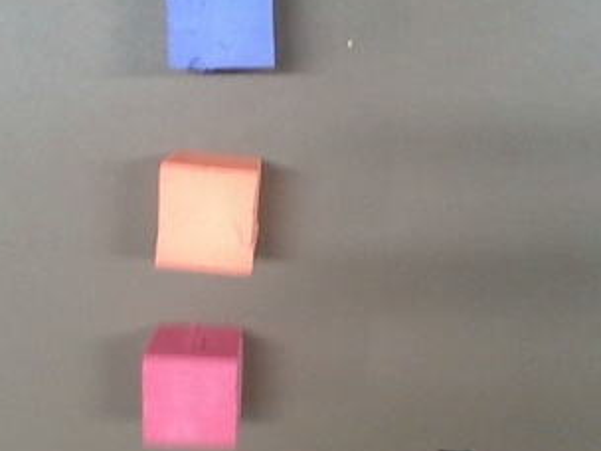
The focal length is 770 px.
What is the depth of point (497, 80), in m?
0.50
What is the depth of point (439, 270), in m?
0.53
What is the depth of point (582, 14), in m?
0.49
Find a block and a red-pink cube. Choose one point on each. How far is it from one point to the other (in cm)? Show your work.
Block: at (220, 6), depth ≈ 44.0 cm
Red-pink cube: at (194, 362), depth ≈ 48.2 cm
Offset across the image ≈ 21.4 cm
Depth offset = 48.2 - 44.0 = 4.2 cm
Distance = √(offset across the image² + depth offset²) = √(21.4² + 4.2²) = 21.8 cm
